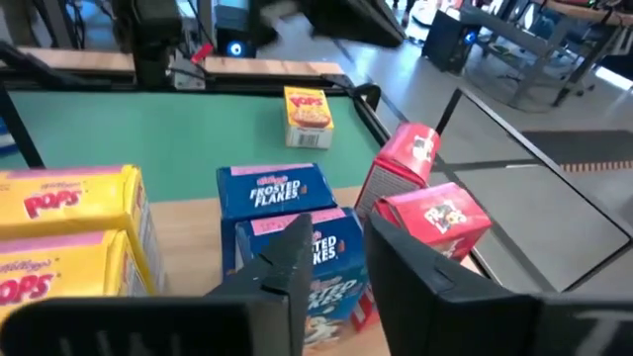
(1) Would carrying the yellow box at (x=309, y=115) to the blue box at (x=262, y=191) move it farther from the camera or closer to the camera?
(A) closer (B) farther
Solution: A
(2) Does the yellow box at (x=309, y=115) measure more than 10cm in width?
(A) No (B) Yes
Solution: A
(3) Picture-wise, is the yellow box at (x=309, y=115) up or down from the blue box at (x=262, y=191)?
(A) down (B) up
Solution: B
